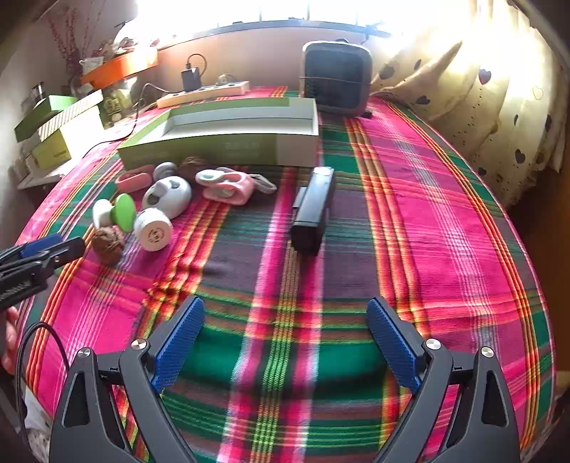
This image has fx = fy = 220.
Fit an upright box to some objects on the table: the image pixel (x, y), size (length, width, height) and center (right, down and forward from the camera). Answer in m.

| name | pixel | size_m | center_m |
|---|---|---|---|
| black rectangular device | [312, 203] | [0.064, 0.022, 0.026] | [0.020, -0.015, 0.150] |

